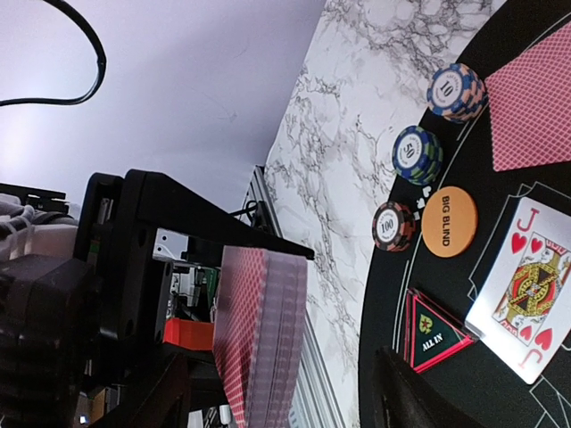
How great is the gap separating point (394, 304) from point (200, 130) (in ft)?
1.77

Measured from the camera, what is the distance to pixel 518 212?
0.14 metres

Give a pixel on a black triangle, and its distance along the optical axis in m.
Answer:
(433,330), 0.182 m

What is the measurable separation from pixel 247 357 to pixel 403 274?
17.7 centimetres

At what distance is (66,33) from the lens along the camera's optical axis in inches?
16.41

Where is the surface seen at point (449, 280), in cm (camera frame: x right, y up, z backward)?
(11.6, -4.6, -18.4)

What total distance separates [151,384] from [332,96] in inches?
15.51

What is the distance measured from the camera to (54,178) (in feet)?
2.07

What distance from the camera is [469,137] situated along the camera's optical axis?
18.0 centimetres

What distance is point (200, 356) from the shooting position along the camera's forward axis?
148 mm

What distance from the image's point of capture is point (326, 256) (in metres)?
0.35

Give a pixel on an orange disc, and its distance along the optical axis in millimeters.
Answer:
(449,221), 188 millimeters

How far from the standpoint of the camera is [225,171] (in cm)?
71.3

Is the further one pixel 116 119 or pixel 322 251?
pixel 116 119

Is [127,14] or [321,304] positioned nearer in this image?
[321,304]

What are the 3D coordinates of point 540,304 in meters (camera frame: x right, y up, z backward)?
(0.140, -0.049, -0.118)

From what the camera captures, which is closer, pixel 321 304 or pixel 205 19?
pixel 321 304

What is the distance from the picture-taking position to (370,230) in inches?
11.06

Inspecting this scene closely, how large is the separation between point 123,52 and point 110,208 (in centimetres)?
51.7
